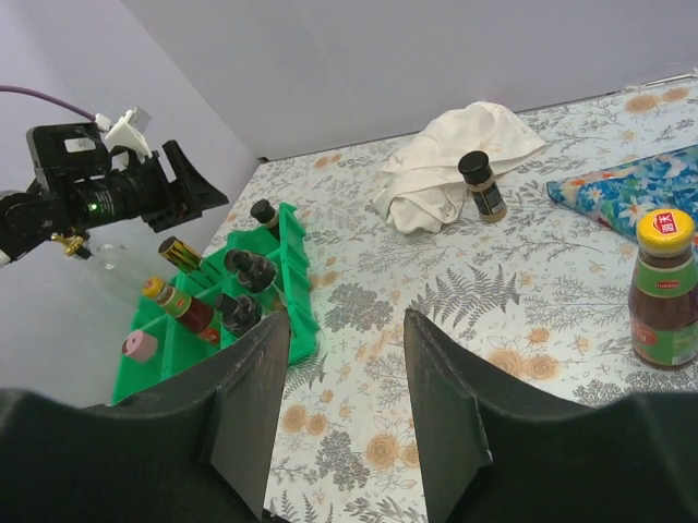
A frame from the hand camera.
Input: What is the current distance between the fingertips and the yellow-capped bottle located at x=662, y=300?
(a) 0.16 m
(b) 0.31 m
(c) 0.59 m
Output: b
